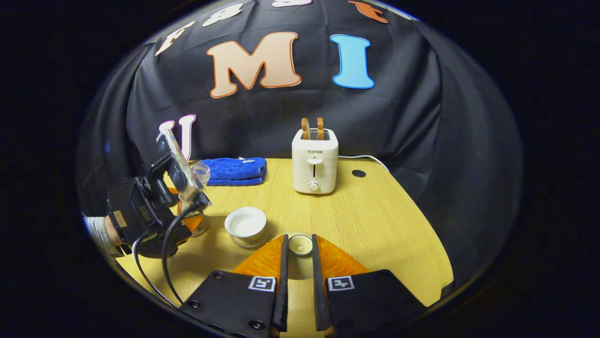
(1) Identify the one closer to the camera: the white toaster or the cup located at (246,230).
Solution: cup
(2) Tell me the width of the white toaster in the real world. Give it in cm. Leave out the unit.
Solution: 12.2
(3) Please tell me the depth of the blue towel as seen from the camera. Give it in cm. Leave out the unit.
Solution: 52.6
